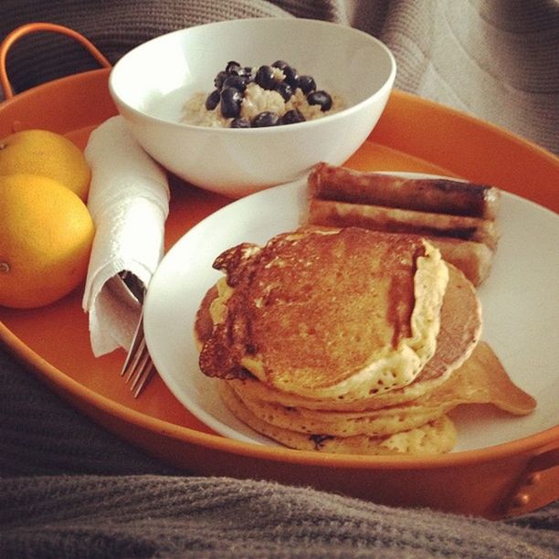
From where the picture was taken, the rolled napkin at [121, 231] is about 535 mm away.
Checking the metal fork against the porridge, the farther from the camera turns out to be the porridge.
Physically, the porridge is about 86 mm in length.
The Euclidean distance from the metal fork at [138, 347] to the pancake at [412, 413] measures 139 mm.
